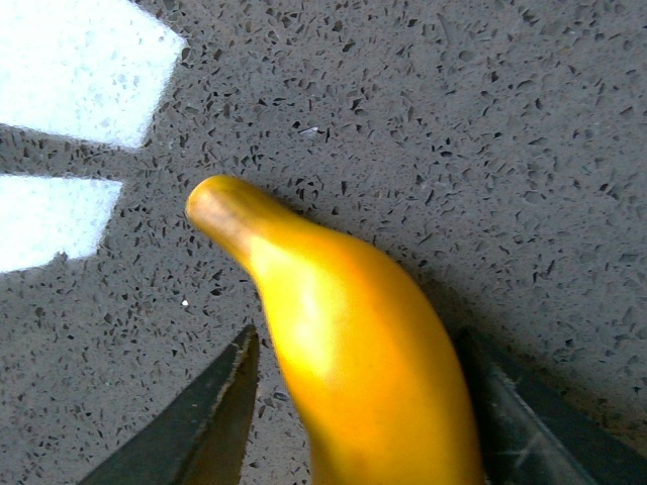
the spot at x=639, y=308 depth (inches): 3.7
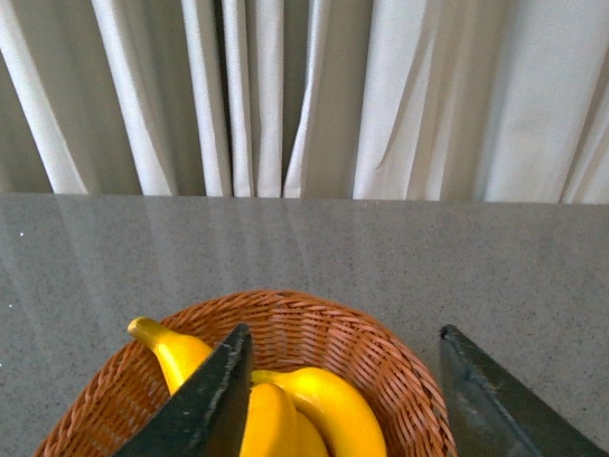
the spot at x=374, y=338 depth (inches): 13.0
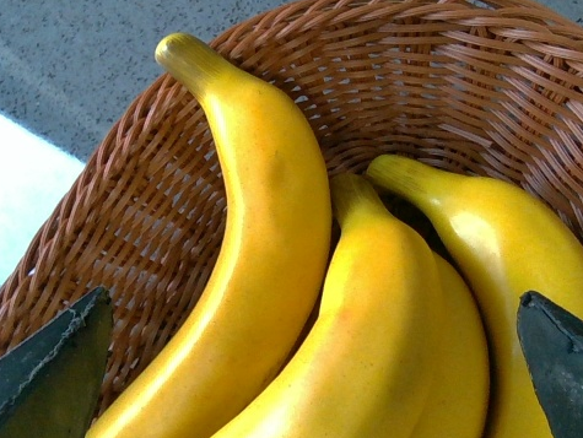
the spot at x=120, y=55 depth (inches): 11.4
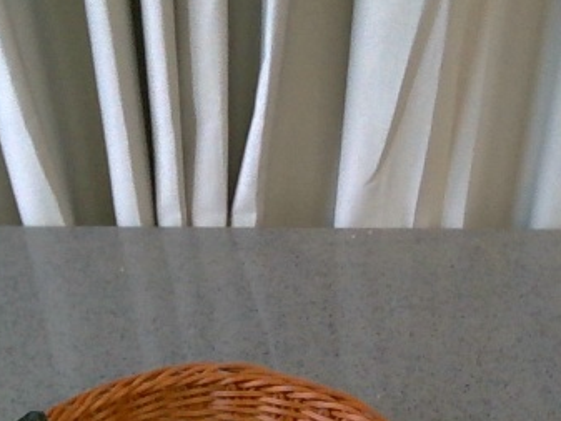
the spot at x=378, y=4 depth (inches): 20.6
